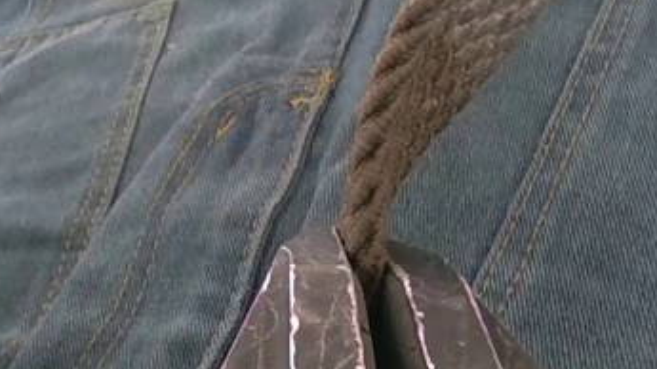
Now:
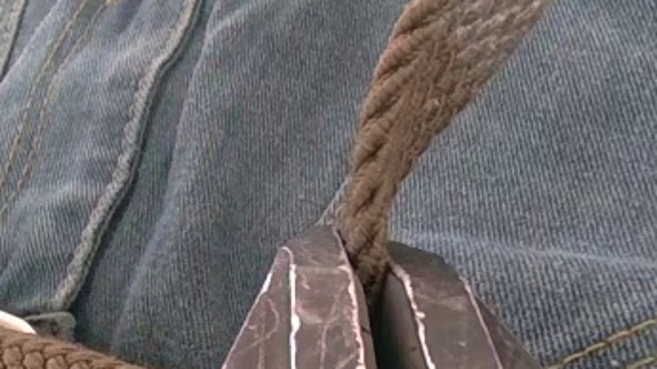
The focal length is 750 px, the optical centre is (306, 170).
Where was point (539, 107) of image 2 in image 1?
[638, 270]
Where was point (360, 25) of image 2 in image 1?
[462, 178]
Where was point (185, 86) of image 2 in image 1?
[294, 227]
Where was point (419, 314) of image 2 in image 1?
on the gripper
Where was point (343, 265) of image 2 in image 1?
on the gripper
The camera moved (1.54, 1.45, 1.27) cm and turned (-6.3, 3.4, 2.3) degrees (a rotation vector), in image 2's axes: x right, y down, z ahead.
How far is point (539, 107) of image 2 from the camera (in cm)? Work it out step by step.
Match in image 1: (638, 270)
Lens distortion: small
Without the rotation = (638, 270) rotated by (6.3, -3.4, -2.3) degrees = (586, 173)
Parallax in y = 173 - 107 = 66 px
Pixels from centre = 173 - 170 = 3 px
Depth = (focal length * move down - pixels from centre * move ahead) / parallax = (750 * 1.45 - 3 * 1.27) / 66 = (1087.5 - 3.81) / 66 = 1083.69 / 66 = 16.4 cm
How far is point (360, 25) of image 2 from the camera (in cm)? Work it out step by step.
Match in image 1: (462, 178)
Lens distortion: small
Without the rotation = (462, 178) rotated by (6.3, -3.4, -2.3) degrees = (415, 90)
Parallax in y = 90 - 25 = 65 px
Pixels from centre = 90 - 170 = -80 px
Depth = (focal length * move down - pixels from centre * move ahead) / parallax = (750 * 1.45 - (-80) * 1.27) / 65 = (1087.5 - (-101.6)) / 65 = 1189.1 / 65 = 18.3 cm
